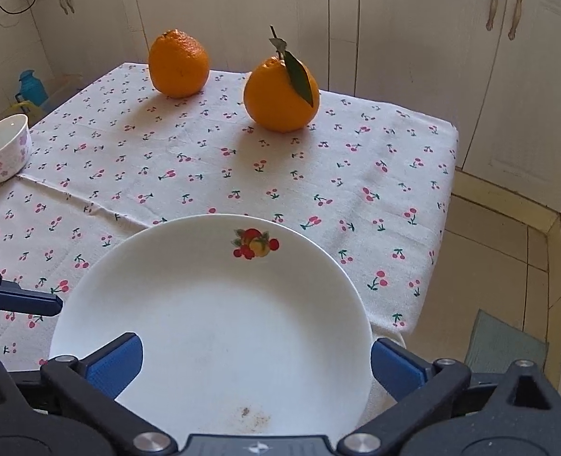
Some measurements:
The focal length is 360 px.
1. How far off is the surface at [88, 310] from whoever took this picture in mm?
201 mm
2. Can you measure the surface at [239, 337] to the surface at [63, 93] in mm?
1850 mm
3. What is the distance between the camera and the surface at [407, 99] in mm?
964 mm
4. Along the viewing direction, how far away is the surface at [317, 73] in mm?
1045 mm
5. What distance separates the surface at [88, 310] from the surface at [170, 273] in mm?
63 mm
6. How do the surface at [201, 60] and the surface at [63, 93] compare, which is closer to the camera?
The surface at [201, 60]
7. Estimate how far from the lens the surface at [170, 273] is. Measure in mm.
239 mm
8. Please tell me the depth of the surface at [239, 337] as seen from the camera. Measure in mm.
223 mm
